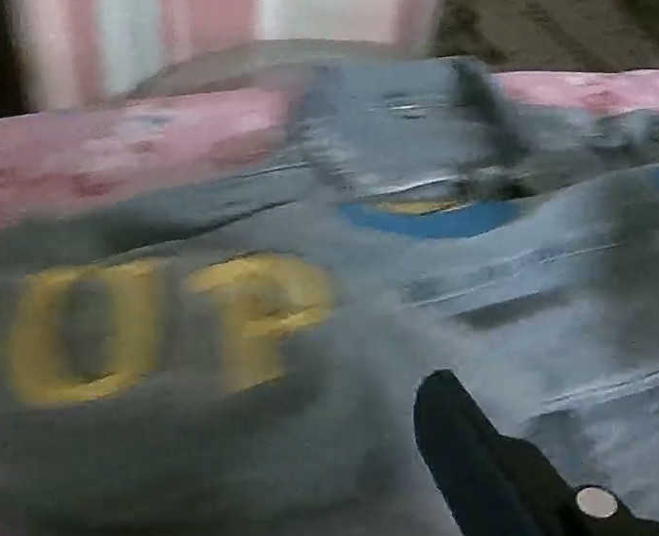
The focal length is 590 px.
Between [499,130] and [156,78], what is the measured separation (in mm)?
621

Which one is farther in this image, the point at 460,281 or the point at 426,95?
the point at 426,95

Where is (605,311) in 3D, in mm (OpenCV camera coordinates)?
(139, 23, 273)

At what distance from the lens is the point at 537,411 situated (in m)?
0.237

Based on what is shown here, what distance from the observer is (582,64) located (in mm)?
703

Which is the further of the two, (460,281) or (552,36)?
(552,36)

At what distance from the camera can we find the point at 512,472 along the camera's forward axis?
84mm

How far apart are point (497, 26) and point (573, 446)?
75.4 cm

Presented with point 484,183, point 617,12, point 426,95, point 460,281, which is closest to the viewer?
point 460,281

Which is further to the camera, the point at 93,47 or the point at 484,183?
the point at 93,47

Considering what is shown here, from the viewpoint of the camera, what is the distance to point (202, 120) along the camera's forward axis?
37.2 cm

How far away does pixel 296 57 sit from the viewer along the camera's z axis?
870 millimetres

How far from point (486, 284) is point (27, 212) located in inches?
9.56

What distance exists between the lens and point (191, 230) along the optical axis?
0.253m

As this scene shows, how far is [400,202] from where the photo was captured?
285mm

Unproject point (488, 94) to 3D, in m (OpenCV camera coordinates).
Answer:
(0.116, -0.116, 0.396)

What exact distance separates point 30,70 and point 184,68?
0.396 m

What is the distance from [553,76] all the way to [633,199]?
227 millimetres

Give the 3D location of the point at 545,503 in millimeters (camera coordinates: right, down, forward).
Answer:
(33, 33, 78)

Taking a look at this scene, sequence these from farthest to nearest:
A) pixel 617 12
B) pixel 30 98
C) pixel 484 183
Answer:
pixel 617 12 > pixel 30 98 > pixel 484 183

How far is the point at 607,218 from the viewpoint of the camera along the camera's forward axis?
11.69 inches

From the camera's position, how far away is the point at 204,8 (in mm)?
794

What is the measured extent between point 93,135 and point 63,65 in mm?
526
